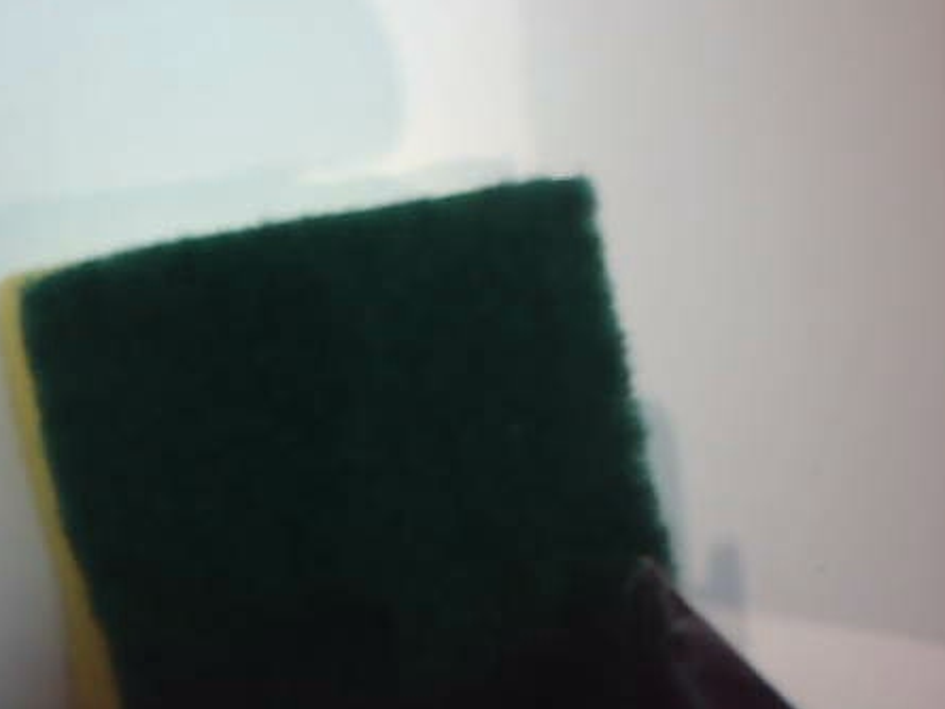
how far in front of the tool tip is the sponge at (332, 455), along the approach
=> 11mm
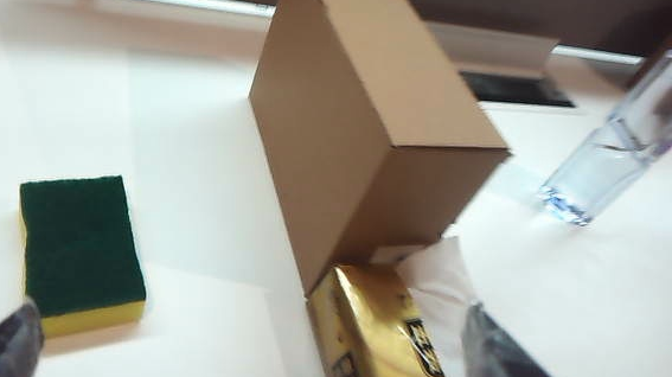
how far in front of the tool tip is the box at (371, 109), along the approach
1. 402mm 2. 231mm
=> 2.
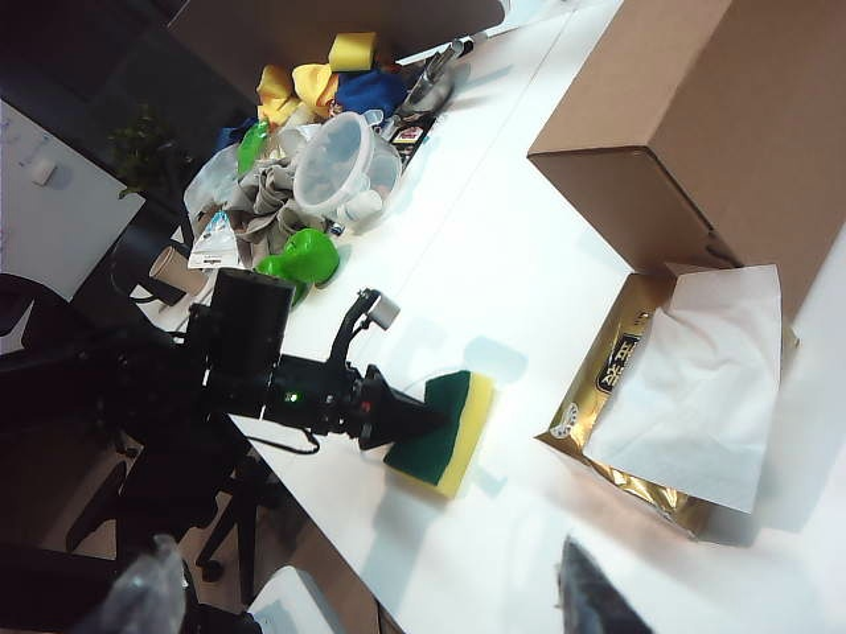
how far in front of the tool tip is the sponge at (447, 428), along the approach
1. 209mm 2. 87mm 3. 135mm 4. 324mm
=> 4.
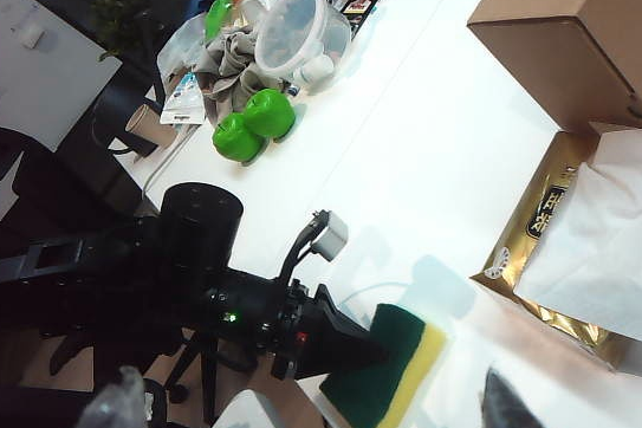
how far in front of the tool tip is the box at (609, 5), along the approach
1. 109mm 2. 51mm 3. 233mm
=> 3.
